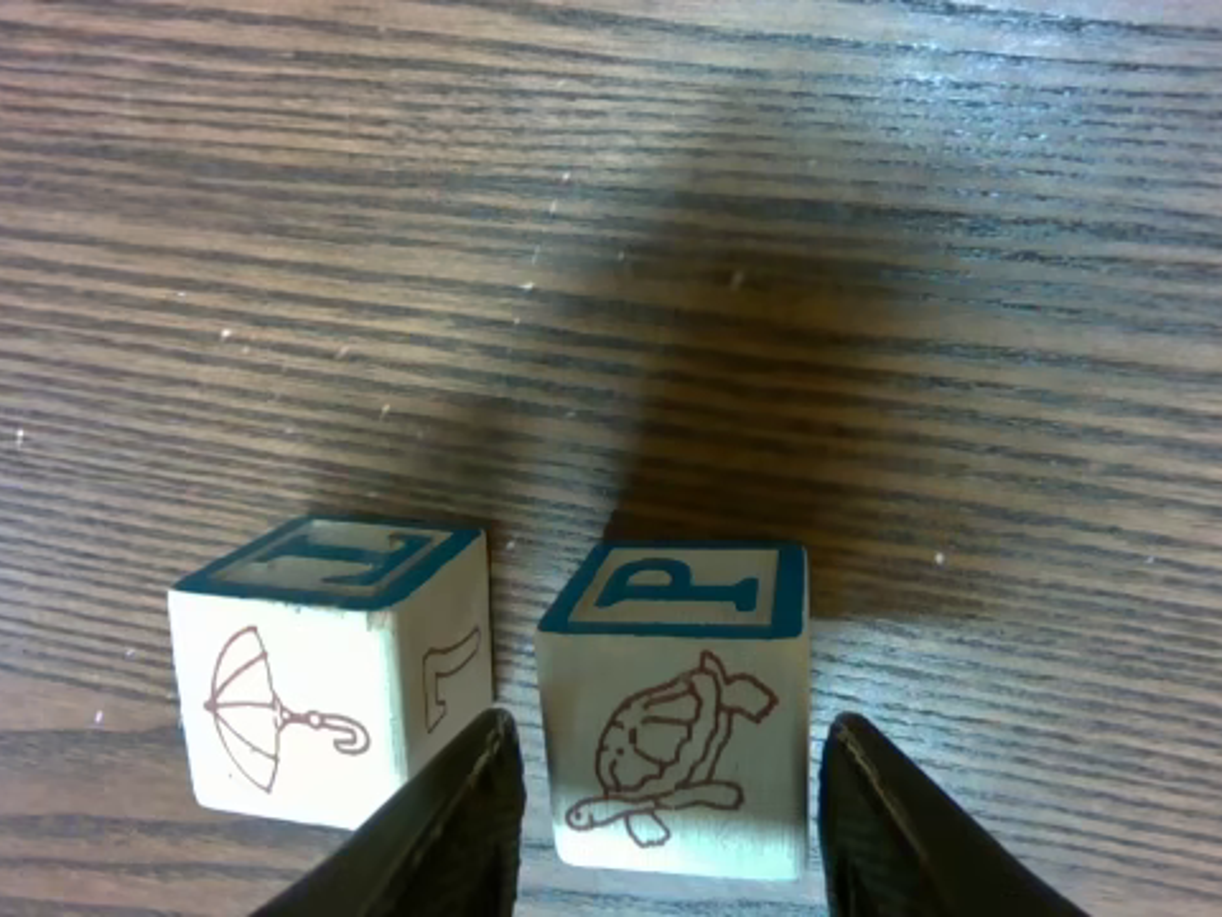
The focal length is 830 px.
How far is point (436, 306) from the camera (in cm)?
11.4
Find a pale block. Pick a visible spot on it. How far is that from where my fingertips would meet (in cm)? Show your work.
Where the fingertips would meet: pixel (665, 758), depth ≈ 9.5 cm
Pale block: pixel (332, 638), depth ≈ 9.5 cm
Ahead = object depth − fingertip depth = 9.5 − 9.5 = 0.0 cm
Right of the fingertips ≈ -3.9 cm
Down from the fingertips ≈ -1.4 cm
Distance = √(ahead² + right² + down²) = √(0.0² + (-3.9)² + (-1.4)²) = 4.1 cm
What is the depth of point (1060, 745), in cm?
11.4
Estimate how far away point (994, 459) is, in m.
0.11
